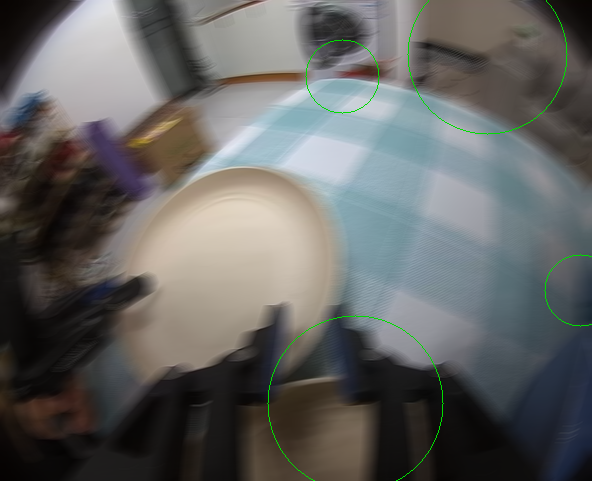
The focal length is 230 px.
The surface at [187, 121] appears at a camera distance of 0.816 m.
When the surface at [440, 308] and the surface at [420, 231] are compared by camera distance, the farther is the surface at [420, 231].
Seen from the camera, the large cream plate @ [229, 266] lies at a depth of 0.175 m.
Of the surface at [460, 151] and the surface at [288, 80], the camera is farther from the surface at [288, 80].
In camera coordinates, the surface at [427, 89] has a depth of 1.212 m.
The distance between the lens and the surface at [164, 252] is 0.188 m.
